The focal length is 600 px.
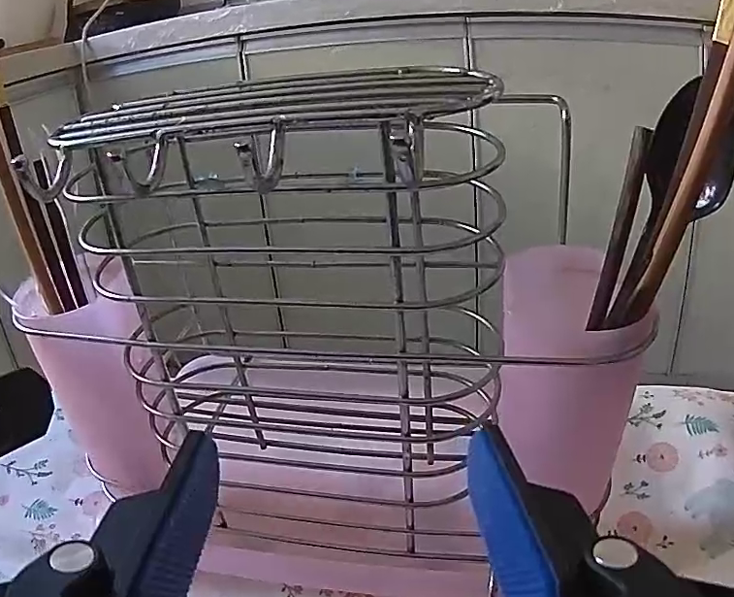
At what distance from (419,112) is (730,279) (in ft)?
3.404

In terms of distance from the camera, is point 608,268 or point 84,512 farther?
point 84,512

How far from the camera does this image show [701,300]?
0.991m

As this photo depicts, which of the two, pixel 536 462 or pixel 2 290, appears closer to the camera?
pixel 536 462

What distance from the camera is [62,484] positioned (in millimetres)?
356

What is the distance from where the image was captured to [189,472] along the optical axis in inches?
4.17

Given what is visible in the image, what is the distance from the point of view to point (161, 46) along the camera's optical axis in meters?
0.991

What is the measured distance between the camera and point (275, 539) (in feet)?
0.893

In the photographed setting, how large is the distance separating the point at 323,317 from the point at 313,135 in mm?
374

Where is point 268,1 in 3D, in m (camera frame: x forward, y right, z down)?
(0.927, -0.167, -0.508)

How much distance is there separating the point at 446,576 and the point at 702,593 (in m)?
0.197

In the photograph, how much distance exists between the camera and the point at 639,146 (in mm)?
202

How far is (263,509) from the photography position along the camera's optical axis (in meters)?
0.291

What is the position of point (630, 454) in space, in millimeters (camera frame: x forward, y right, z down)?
(339, 165, 97)

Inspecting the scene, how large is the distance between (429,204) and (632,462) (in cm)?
74.8

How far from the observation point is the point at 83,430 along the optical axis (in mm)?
261

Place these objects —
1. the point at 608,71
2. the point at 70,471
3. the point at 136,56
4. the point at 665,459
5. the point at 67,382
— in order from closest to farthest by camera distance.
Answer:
the point at 67,382 → the point at 665,459 → the point at 70,471 → the point at 608,71 → the point at 136,56
